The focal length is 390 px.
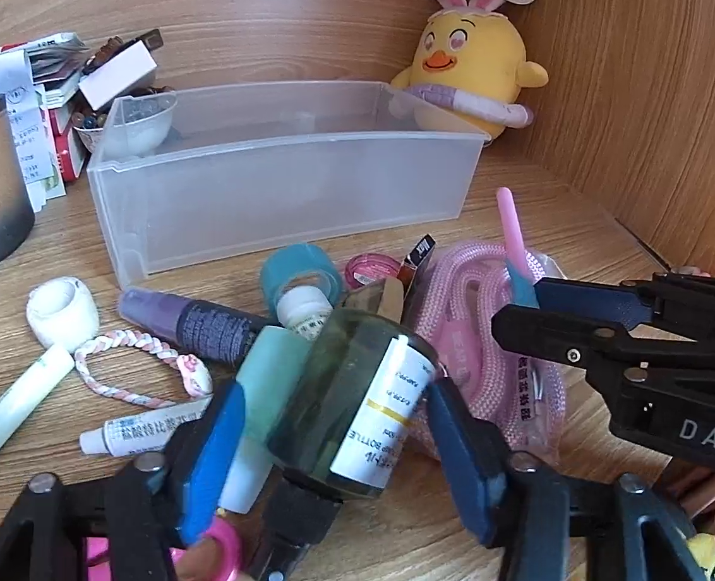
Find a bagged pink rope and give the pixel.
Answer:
(470, 335)

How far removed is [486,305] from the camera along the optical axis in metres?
0.17

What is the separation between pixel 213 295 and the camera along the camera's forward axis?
20.3 centimetres

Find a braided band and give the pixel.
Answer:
[135,365]

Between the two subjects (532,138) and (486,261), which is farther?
(532,138)

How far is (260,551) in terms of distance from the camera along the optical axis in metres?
0.10

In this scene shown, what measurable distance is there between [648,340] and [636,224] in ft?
1.11

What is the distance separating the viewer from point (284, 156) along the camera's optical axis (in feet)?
0.64

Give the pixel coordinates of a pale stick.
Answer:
(3, 429)

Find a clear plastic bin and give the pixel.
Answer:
(286, 183)

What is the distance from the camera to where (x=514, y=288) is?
166mm

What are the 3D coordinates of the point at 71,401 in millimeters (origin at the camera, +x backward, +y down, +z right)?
(-138, 52, -131)

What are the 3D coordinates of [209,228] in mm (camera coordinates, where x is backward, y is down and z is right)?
(-205, -35, -83)

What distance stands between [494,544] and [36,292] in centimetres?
22.1

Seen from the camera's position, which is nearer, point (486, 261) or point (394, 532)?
point (394, 532)

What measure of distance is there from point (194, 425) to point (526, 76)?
0.42 meters

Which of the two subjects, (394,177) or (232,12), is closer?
(394,177)

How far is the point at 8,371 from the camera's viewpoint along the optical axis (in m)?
0.14

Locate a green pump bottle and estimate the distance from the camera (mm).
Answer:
(350, 403), 98 mm

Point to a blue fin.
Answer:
(513,240)

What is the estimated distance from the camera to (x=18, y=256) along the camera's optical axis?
0.20m

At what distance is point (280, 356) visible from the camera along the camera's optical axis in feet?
0.46

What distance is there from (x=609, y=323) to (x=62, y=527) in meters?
0.16
